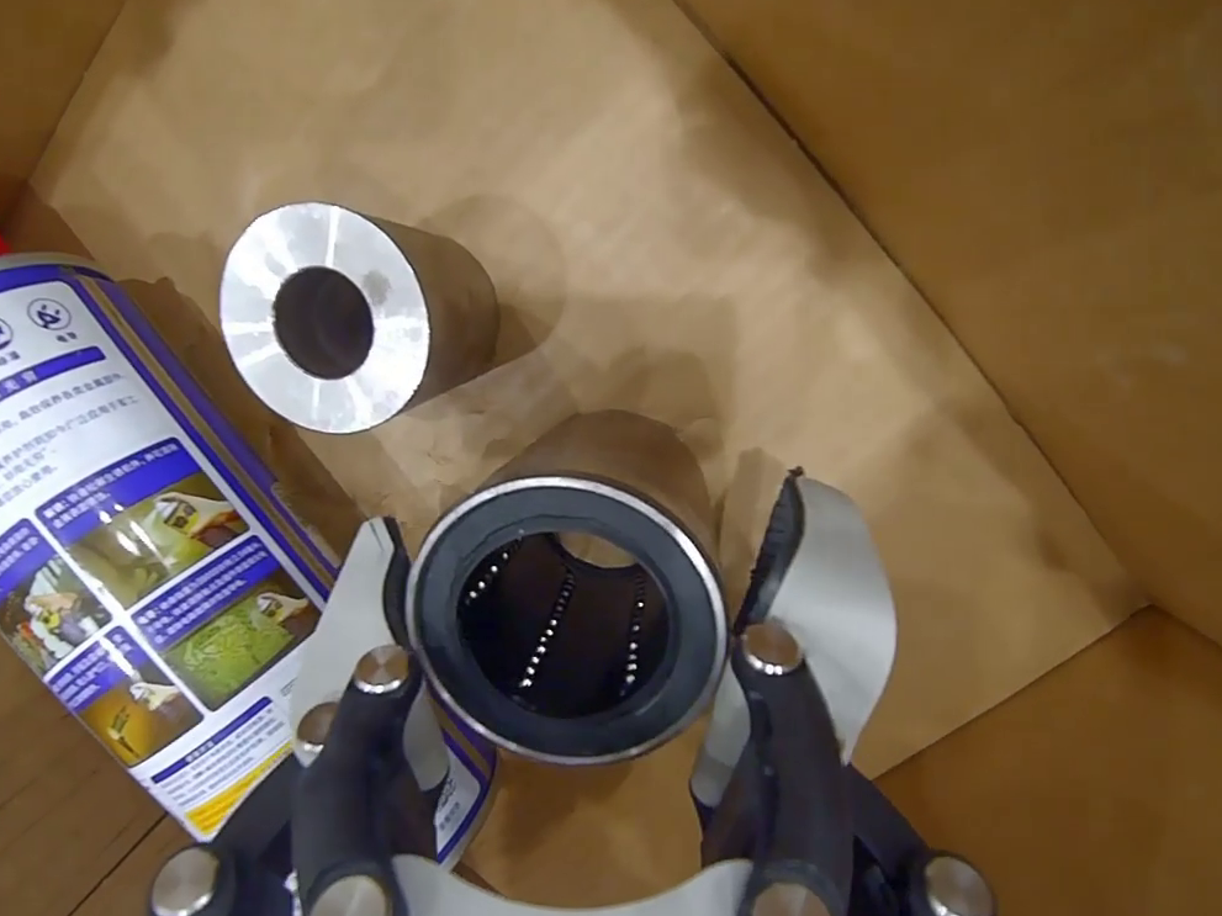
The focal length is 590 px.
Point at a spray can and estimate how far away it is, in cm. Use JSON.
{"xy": [51, 486], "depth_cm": 10.5}
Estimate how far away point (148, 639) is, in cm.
11.1
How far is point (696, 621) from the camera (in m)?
0.10
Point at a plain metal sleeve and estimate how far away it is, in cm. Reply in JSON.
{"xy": [344, 316], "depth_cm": 10.8}
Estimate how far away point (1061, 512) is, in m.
0.14
